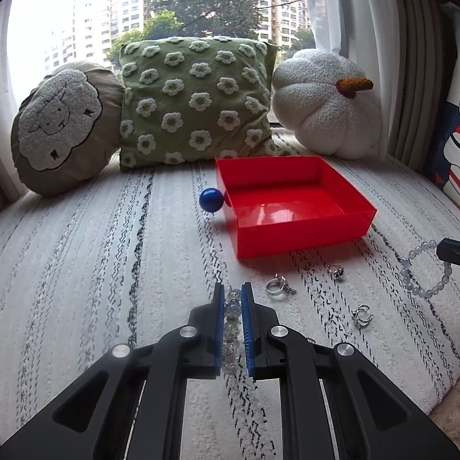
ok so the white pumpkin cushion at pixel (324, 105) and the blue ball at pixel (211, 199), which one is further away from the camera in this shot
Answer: I'd go with the white pumpkin cushion.
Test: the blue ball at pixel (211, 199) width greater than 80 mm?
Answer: no
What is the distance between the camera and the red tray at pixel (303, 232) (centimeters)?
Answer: 24.2 cm from the camera.
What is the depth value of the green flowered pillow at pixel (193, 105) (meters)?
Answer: That's 0.387 m.
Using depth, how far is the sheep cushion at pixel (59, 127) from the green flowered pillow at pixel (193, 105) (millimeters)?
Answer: roughly 308 mm
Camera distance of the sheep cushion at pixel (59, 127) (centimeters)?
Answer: Roughly 32.7 cm from the viewpoint.
